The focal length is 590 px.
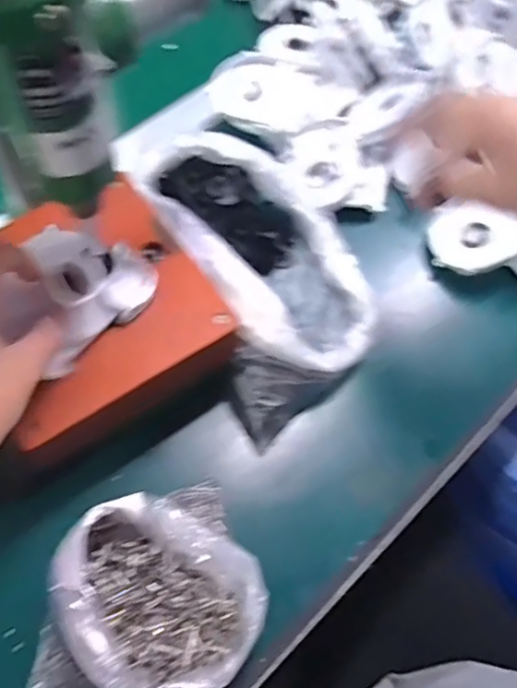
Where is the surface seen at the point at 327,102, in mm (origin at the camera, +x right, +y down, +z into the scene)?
(61, -213, 533)

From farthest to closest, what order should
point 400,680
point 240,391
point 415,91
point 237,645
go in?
point 415,91
point 400,680
point 240,391
point 237,645

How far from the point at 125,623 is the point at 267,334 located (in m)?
0.194

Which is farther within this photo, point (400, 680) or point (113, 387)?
point (400, 680)

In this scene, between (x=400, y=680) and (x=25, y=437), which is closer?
(x=25, y=437)

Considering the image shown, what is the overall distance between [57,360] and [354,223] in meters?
0.298

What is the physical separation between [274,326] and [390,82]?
290mm

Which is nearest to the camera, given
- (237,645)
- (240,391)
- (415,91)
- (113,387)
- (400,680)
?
(237,645)

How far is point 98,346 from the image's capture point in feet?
1.175

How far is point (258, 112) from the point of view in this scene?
520mm

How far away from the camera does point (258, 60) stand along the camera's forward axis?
51.2cm

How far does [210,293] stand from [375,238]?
211 mm

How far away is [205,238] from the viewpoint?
42.2 cm

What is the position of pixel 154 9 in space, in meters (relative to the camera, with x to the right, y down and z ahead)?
(-0.047, -0.149, 0.268)

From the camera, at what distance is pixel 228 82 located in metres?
0.514

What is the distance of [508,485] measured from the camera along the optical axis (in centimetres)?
57.0

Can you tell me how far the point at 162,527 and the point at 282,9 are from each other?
497 mm

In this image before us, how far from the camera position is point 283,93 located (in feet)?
1.695

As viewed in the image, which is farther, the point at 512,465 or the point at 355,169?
the point at 512,465

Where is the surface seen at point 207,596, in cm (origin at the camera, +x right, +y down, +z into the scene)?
(-2.9, 14.4, 33.4)

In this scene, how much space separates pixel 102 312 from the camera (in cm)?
35.3

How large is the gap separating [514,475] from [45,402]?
0.443 m

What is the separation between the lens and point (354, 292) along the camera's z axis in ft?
1.523
